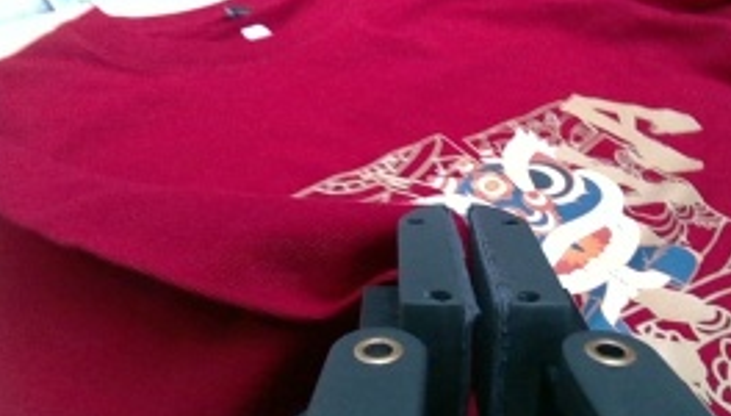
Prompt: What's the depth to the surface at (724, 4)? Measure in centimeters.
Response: around 40.8 cm

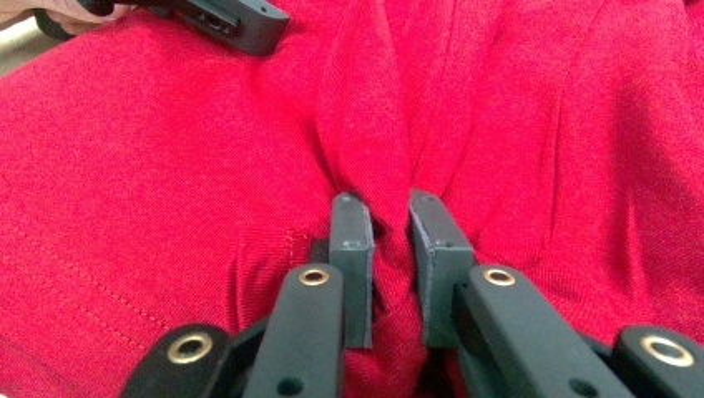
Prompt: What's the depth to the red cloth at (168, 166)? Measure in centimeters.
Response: around 11.1 cm

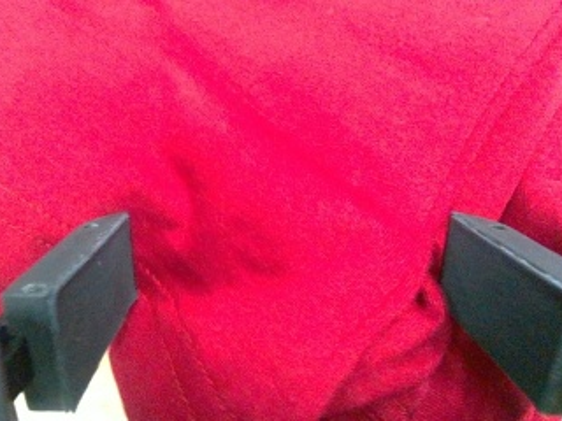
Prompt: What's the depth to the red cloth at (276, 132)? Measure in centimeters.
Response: around 11.6 cm

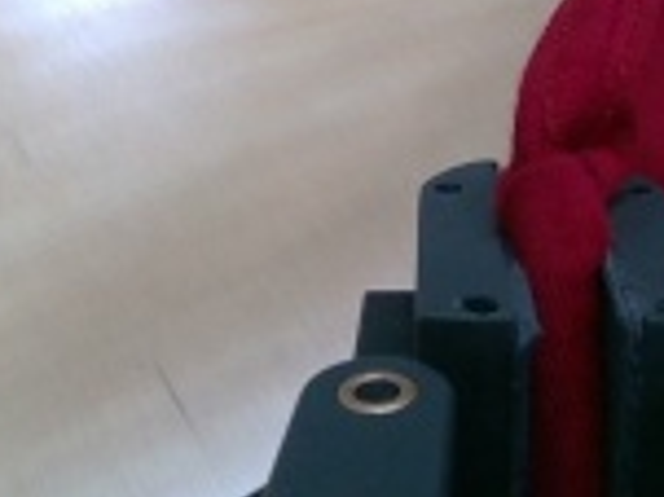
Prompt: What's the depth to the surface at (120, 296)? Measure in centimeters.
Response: around 20.3 cm

